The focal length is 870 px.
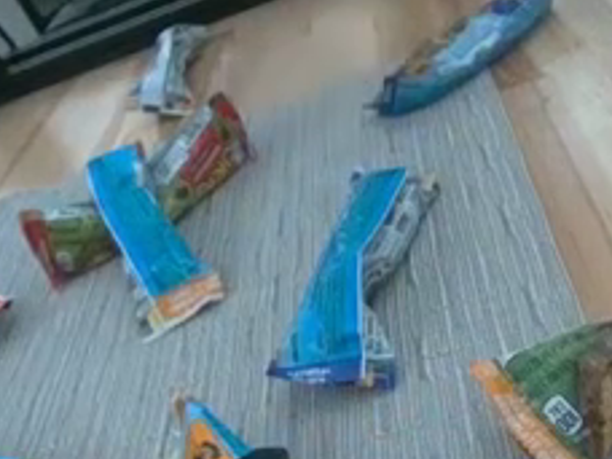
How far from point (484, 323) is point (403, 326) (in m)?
0.032

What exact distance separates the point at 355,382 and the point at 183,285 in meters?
0.118

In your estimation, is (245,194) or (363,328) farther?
(245,194)

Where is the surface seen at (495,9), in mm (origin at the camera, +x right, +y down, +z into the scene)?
(103, -117, 476)

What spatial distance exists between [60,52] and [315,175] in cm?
36.8

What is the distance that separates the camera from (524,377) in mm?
239

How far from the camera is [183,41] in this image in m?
0.659

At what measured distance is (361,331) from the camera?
0.297 m

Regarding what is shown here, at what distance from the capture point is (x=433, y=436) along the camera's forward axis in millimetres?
269

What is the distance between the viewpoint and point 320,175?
0.444m

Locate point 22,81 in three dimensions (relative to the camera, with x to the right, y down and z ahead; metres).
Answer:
(-0.222, -0.115, 0.744)

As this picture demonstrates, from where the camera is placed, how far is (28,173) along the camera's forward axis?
0.601 meters

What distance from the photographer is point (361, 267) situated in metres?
0.320

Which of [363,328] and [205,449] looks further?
[363,328]

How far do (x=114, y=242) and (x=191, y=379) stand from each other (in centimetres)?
12.5

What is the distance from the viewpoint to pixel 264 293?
375 millimetres

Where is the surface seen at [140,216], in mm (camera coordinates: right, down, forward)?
(-74, -5, 413)

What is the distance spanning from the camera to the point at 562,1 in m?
0.505

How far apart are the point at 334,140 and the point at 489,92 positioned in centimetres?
8.5

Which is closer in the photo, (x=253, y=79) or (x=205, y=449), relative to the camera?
(x=205, y=449)

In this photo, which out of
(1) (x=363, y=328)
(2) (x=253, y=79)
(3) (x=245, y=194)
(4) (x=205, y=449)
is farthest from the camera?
(2) (x=253, y=79)

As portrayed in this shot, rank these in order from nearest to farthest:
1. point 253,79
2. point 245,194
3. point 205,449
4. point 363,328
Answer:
point 205,449
point 363,328
point 245,194
point 253,79

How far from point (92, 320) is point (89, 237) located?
4.9 centimetres
